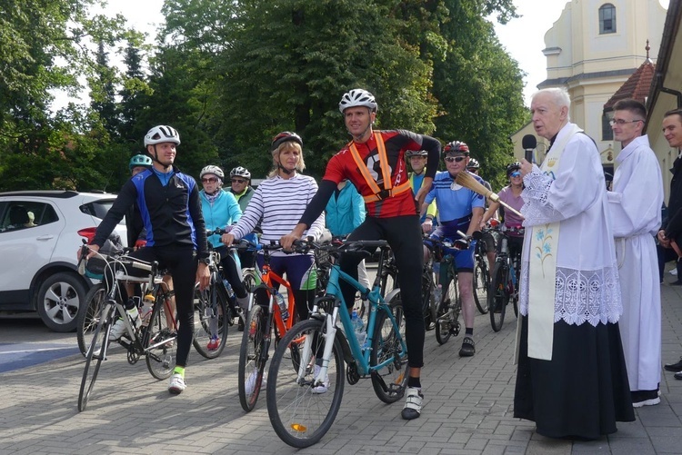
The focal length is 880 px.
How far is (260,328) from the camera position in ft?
21.0

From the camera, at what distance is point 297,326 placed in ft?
17.3

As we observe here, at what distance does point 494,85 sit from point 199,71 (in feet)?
46.5

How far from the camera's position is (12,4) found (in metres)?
19.1

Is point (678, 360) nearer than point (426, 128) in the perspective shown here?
Yes

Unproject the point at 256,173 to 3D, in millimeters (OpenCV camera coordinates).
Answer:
(-2981, -1901, 31078)

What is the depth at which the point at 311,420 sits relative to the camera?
5.41 metres

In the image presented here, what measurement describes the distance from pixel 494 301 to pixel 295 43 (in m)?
21.2

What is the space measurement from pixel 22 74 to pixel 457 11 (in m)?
22.1

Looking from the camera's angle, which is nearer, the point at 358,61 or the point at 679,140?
the point at 679,140

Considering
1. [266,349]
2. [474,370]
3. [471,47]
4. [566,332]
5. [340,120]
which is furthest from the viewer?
[471,47]

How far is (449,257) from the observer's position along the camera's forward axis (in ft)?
29.9

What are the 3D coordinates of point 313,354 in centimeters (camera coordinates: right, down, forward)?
(-17, 77, 532)

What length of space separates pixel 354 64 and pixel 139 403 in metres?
24.7

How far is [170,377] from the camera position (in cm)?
729

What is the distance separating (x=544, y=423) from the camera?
203 inches

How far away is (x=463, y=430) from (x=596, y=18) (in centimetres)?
6188

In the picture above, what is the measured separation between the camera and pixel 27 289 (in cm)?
1112

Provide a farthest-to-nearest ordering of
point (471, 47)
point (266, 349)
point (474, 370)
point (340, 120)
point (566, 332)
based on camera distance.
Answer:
point (471, 47) → point (340, 120) → point (474, 370) → point (266, 349) → point (566, 332)

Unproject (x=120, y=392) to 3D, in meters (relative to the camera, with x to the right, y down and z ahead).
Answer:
(-1.82, 1.36, 7.23)

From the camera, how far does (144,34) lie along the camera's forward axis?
29125mm

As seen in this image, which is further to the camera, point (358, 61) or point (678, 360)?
point (358, 61)

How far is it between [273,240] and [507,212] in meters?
5.94
